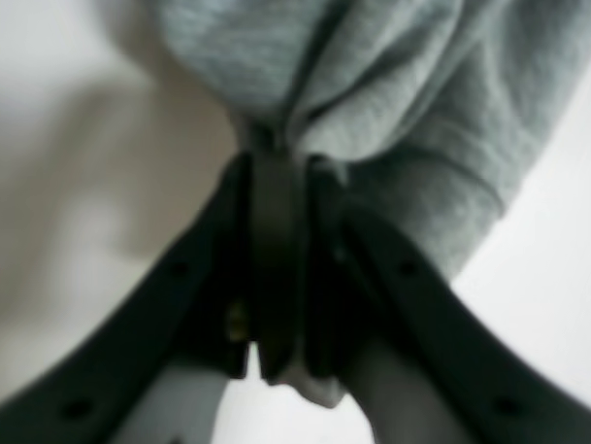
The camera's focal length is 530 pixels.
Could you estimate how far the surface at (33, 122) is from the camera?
about 14.2 cm
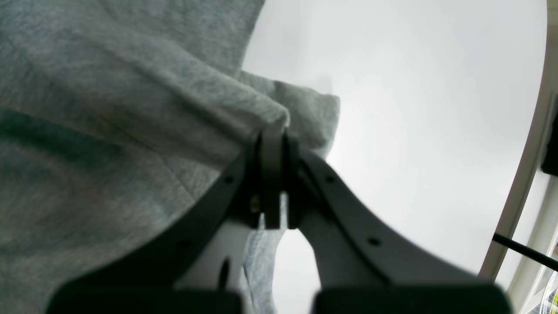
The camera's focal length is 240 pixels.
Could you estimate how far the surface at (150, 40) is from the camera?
about 13.7 cm
